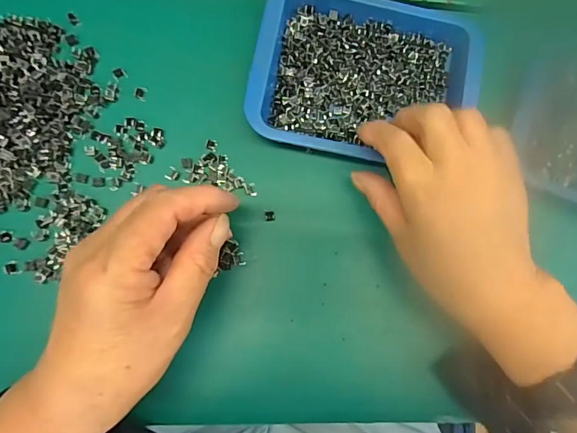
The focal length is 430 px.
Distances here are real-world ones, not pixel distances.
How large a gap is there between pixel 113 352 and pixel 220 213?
0.263 feet

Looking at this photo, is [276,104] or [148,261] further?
[276,104]

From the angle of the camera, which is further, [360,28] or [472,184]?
[360,28]

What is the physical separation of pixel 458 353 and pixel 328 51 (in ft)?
0.748

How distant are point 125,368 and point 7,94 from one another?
200 millimetres

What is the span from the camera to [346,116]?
304 mm

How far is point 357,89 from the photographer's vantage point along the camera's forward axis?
0.997 ft

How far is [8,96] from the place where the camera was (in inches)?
11.57

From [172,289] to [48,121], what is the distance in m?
0.162

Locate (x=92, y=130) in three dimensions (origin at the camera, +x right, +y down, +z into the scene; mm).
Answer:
(-130, -58, 306)

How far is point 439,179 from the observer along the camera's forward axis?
22.1 centimetres

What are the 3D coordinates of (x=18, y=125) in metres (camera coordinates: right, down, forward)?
(-0.171, -0.059, 0.297)

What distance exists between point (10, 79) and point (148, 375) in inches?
8.36

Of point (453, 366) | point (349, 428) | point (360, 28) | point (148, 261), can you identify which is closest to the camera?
point (148, 261)

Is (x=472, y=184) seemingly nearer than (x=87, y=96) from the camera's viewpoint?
Yes

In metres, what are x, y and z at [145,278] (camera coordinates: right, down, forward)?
(-0.064, 0.028, 0.206)

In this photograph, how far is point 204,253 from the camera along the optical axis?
0.225m

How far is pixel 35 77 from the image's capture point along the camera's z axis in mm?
301

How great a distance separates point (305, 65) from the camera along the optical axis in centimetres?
30.6

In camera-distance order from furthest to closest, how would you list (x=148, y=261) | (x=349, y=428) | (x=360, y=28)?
(x=349, y=428)
(x=360, y=28)
(x=148, y=261)

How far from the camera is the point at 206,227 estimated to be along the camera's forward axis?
0.751 ft

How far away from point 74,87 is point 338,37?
0.607 feet

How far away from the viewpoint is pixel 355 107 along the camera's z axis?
0.304 metres
